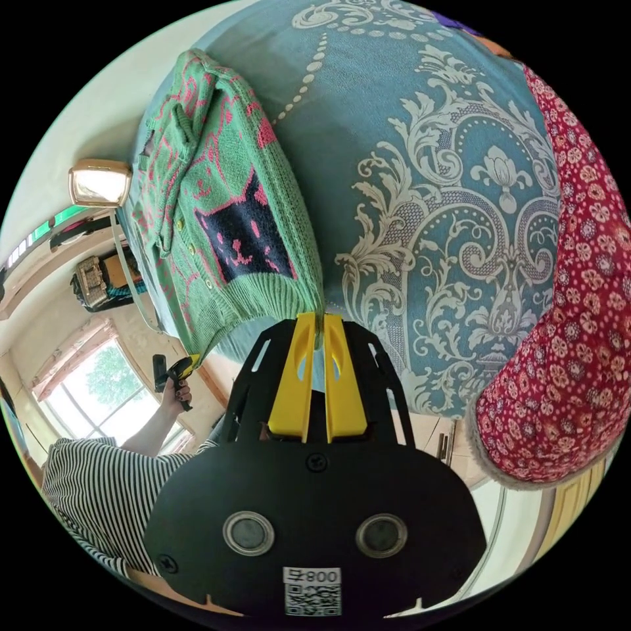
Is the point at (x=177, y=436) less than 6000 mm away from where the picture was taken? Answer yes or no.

Yes

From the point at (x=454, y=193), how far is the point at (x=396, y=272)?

Approximately 108 mm

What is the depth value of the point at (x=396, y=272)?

Approximately 195 mm

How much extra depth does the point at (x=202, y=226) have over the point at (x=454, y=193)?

Approximately 171 mm

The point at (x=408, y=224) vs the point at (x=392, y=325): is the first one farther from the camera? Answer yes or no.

No

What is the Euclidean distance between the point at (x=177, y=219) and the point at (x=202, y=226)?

Approximately 141 mm

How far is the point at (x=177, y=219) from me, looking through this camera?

Approximately 333 mm

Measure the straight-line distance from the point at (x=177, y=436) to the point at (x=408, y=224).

Approximately 4883 mm

